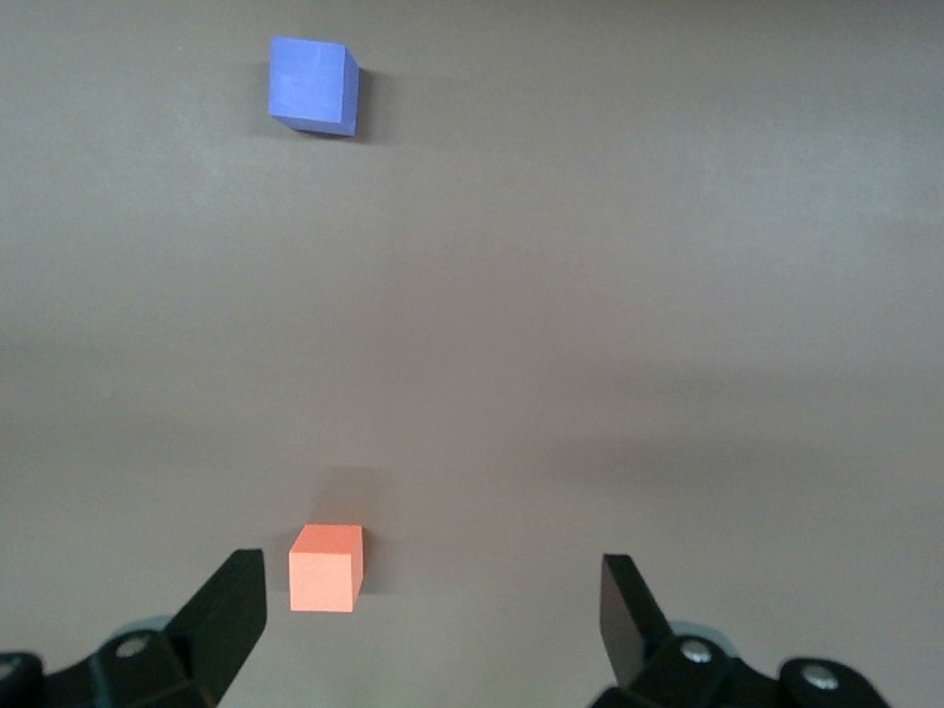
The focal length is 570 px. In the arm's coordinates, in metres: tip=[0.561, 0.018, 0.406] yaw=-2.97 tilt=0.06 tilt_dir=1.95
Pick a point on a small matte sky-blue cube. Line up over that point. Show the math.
Small matte sky-blue cube: pixel (313, 74)
Spot straight below the gripper: (455, 344)
Offset right in the picture: about -0.107 m
Offset up in the picture: about 0.232 m
Picture right, in the arm's axes = (cos(yaw), sin(yaw)) = (cos(-2.97), sin(-2.97)) = (-0.985, -0.171)
Picture up, in the arm's axes = (-sin(yaw), cos(yaw)) = (0.171, -0.985)
Move = offset right * picture right + offset up * picture up = -0.107 * (-0.985, -0.171) + 0.232 * (0.171, -0.985) = (0.145, -0.210) m
New position = tip + move = (0.561, 0.018) + (0.145, -0.210) = (0.706, -0.192) m
Distance to move = sqrt(0.145^2 + (-0.210)^2) = 0.255 m
Lined up before moving (within 0.02 m)? 0.255 >= 0.02, so no
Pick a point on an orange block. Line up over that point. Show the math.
Orange block: pixel (326, 556)
Spot straight below the gripper: (455, 344)
Offset right in the picture: about -0.127 m
Offset up in the picture: about -0.195 m
Picture right, in the arm's axes = (cos(yaw), sin(yaw)) = (cos(-2.97), sin(-2.97)) = (-0.985, -0.171)
Picture up, in the arm's axes = (-sin(yaw), cos(yaw)) = (0.171, -0.985)
Move = offset right * picture right + offset up * picture up = -0.127 * (-0.985, -0.171) + (-0.195) * (0.171, -0.985) = (0.092, 0.214) m
New position = tip + move = (0.561, 0.018) + (0.092, 0.214) = (0.653, 0.232) m
Distance to move = sqrt(0.092^2 + 0.214^2) = 0.233 m
Lined up before moving (within 0.02 m)? 0.233 >= 0.02, so no
